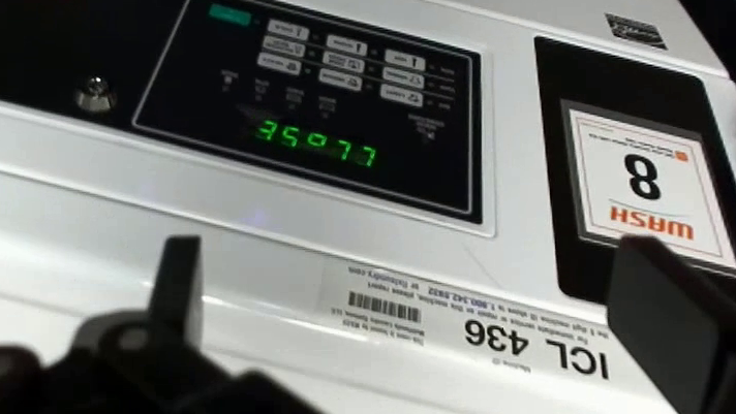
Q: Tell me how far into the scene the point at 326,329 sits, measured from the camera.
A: about 31.4cm
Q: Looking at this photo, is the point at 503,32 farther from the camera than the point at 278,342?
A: yes
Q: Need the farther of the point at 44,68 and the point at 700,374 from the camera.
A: the point at 44,68
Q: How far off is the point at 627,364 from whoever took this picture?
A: about 34.3cm
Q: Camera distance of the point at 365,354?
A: about 32.2cm
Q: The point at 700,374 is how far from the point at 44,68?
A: about 32.2cm
